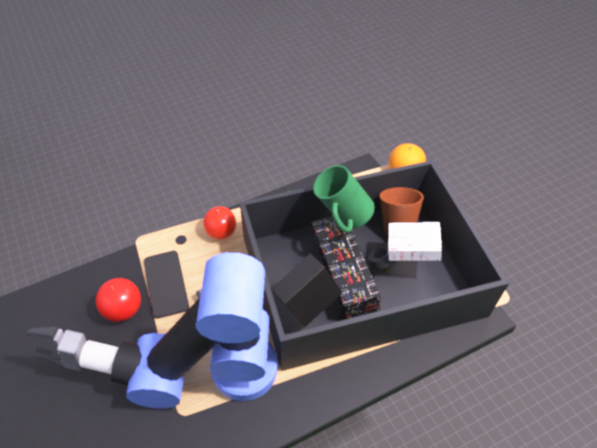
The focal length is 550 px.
1. Estimate the camera's range to the box at 347,269. A rough figure will do. Reply in plain English.
It's roughly 101 cm from the lens.
2. Estimate the camera's range to the spot at pixel 368,231. A rough figure will do. Reply in plain English.
It's roughly 115 cm from the lens.
3. Estimate the camera's range to the mug at 346,201. A rough figure will do. Reply in plain English.
It's roughly 99 cm from the lens.
4. Estimate the camera's range to the spot at pixel 297,236. A rough figure will do. Reply in plain English.
It's roughly 114 cm from the lens.
